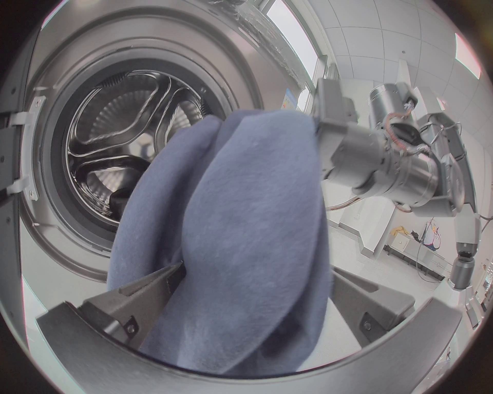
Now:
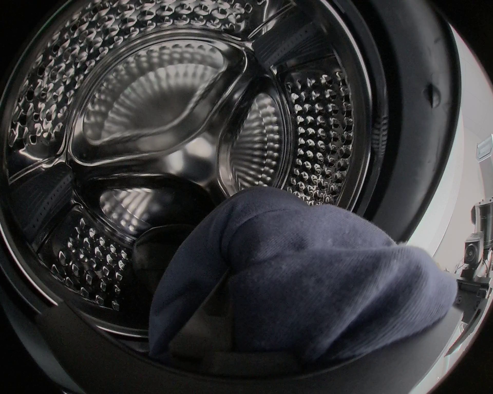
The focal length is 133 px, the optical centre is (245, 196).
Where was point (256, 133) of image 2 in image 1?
[183, 125]
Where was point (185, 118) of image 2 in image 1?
[137, 122]
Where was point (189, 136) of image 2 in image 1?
[140, 132]
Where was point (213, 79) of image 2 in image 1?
[151, 97]
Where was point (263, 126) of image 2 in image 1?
[189, 120]
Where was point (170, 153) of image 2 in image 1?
[130, 143]
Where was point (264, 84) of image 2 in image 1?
[185, 93]
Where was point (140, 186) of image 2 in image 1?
[114, 165]
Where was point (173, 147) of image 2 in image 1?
[131, 139]
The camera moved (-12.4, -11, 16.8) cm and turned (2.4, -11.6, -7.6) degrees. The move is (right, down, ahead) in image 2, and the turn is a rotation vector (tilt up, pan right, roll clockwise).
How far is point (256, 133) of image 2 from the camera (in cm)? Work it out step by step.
In image 1: (183, 125)
Lens distortion: too large to triangulate
Depth by eye ≈ 29.2 cm
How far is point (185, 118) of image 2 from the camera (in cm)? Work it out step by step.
In image 1: (137, 122)
Lens distortion: too large to triangulate
Depth by eye ≈ 18.4 cm
